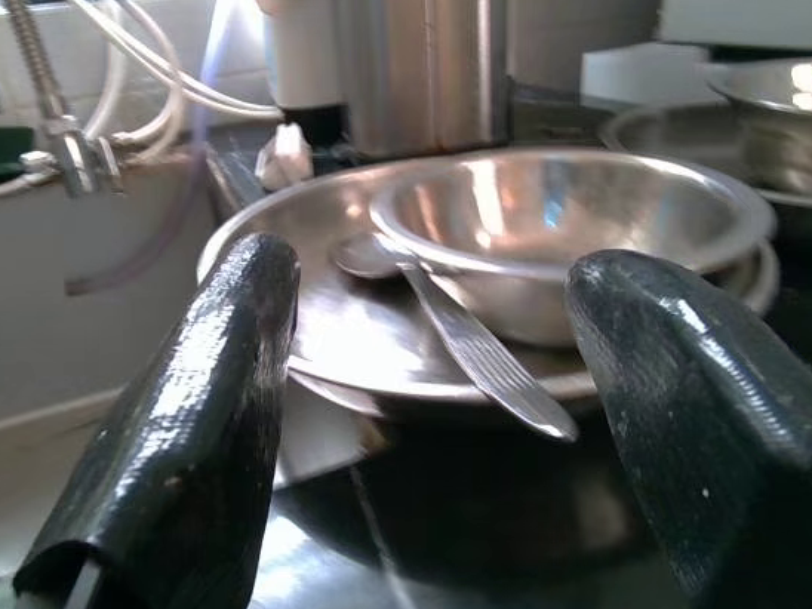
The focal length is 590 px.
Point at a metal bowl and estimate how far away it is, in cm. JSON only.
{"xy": [498, 224], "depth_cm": 24.4}
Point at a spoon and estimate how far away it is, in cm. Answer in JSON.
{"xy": [366, 257], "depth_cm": 25.1}
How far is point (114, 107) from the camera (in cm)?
52.1
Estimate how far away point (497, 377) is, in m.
0.15
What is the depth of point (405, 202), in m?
0.23
